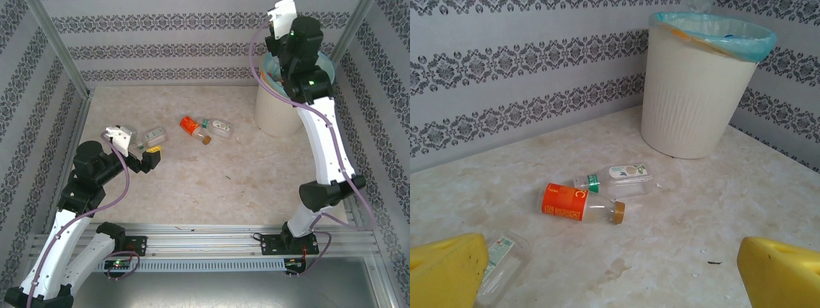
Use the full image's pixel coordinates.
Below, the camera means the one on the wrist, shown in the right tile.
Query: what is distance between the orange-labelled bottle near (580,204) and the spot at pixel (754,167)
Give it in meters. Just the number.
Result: 0.472
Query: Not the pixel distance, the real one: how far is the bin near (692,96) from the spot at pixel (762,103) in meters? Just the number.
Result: 0.380
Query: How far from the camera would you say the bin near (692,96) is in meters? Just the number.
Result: 0.535
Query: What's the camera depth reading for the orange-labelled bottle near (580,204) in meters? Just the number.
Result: 0.447
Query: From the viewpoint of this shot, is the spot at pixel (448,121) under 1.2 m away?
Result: yes
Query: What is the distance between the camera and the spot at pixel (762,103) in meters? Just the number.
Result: 0.771
